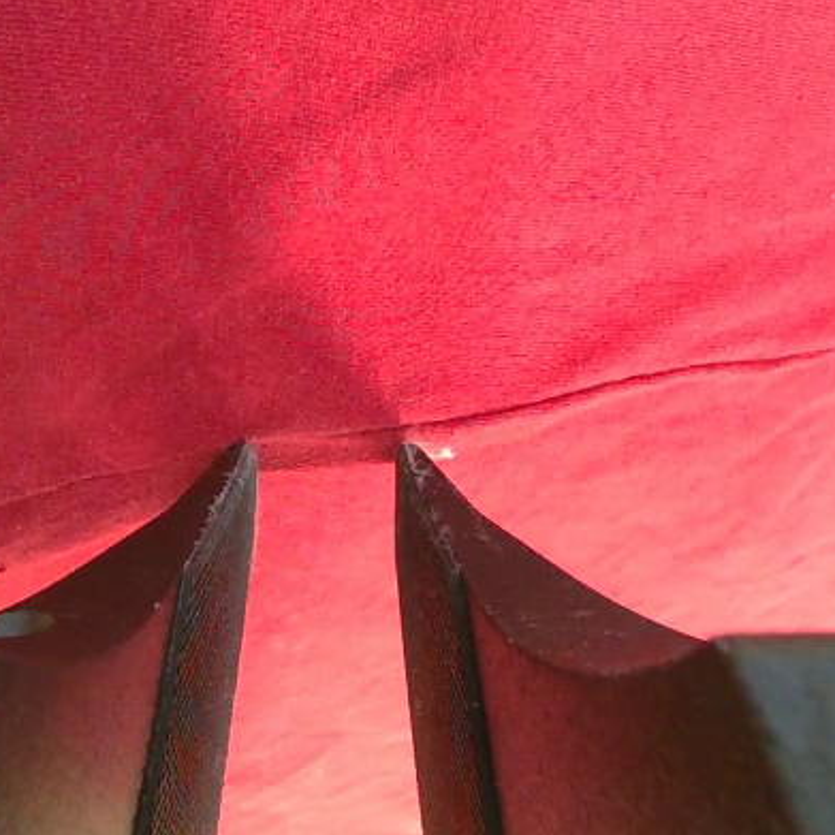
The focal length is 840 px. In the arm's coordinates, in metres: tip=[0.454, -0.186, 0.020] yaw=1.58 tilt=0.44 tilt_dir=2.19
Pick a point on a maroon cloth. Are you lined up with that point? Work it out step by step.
Maroon cloth: pixel (73, 161)
Going straight down, the gripper lands at: (311, 442)
Offset right in the picture ≈ -0.032 m
Offset up in the picture ≈ 0.060 m
Picture right, in the arm's axes = (cos(yaw), sin(yaw)) = (cos(1.58), sin(1.58)) = (-0.009, 1.000)
Picture up, in the arm's axes = (-sin(yaw), cos(yaw)) = (-1.000, -0.009)
Move = offset right · picture right + offset up · picture up = -0.032 · (-0.009, 1.000) + 0.060 · (-1.000, -0.009) = (-0.060, -0.033) m
Target = tip + move = (0.454, -0.186) + (-0.060, -0.033) = (0.394, -0.219) m
Distance to move = √((-0.060)² + (-0.033)²) = 0.068 m
Lined up (within 0.02 m)? 0.068 ≥ 0.02, so no
